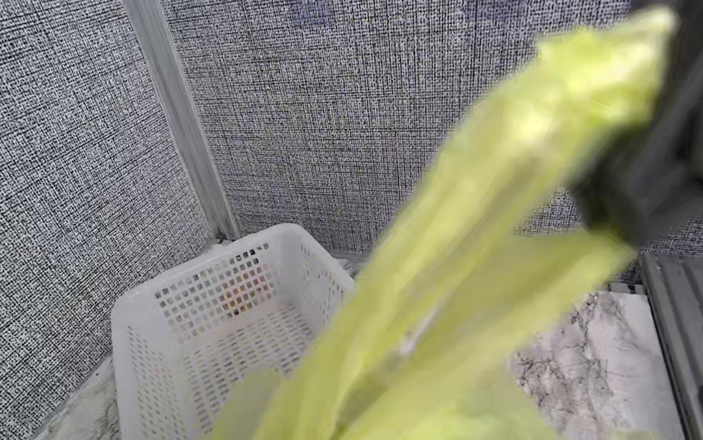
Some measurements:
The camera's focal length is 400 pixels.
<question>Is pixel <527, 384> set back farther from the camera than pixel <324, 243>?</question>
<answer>no</answer>
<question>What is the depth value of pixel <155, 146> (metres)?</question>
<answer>0.647</answer>
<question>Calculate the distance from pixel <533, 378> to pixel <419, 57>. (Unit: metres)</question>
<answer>0.391</answer>
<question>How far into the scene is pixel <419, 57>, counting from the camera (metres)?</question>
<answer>0.543</answer>
